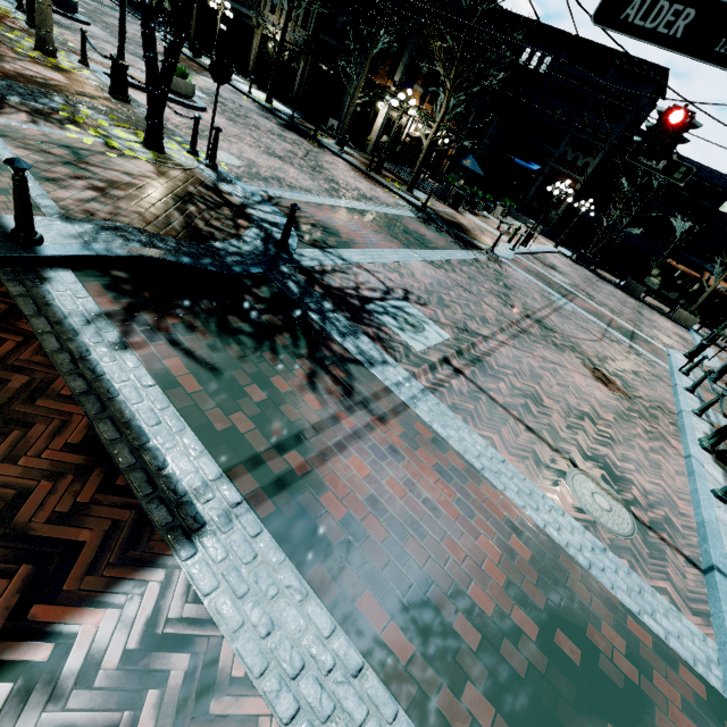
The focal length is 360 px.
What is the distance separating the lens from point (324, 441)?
12.4 ft

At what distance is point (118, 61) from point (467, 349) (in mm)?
10894

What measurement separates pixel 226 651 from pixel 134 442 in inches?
65.9

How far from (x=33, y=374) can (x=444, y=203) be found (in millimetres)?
20706

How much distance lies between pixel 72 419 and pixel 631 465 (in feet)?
25.5

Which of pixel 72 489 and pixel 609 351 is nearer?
pixel 72 489

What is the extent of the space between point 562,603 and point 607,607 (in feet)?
1.99

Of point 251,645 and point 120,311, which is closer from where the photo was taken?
point 251,645

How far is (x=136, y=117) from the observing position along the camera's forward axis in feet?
29.4

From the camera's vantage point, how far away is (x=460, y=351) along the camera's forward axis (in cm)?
684

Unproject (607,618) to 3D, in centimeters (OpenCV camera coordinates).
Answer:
(239, 250, 356)

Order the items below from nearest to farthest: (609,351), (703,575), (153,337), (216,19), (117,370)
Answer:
(117,370) → (153,337) → (703,575) → (609,351) → (216,19)

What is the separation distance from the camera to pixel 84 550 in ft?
7.51

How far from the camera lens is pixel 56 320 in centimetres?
352

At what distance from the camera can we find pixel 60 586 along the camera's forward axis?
6.96 feet

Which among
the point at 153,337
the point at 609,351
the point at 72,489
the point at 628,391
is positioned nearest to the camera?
the point at 72,489

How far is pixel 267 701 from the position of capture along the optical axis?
2107 millimetres

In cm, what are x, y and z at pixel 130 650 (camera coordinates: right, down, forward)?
(-131, 161, 204)

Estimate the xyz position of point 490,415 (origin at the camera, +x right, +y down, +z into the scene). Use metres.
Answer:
(1.93, 0.79, 5.55)

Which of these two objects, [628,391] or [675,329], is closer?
[628,391]

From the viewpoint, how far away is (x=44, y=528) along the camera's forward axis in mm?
2289

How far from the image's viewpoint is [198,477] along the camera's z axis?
293 cm

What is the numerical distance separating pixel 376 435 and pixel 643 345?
14.8m
